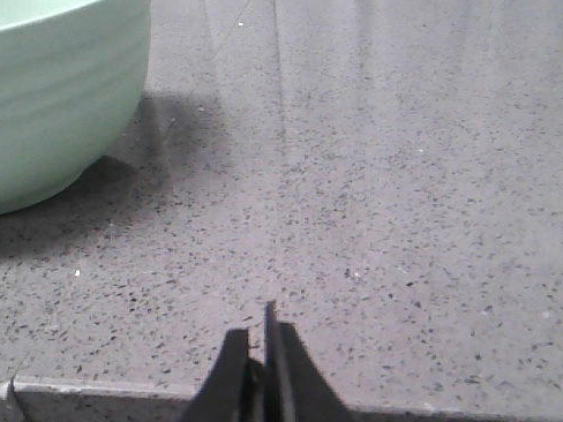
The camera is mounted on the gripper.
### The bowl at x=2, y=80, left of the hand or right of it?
left

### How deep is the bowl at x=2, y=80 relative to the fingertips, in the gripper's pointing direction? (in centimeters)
11.1 centimeters

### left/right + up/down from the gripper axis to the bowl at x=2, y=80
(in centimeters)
left: 9.3 centimeters; up: 4.4 centimeters

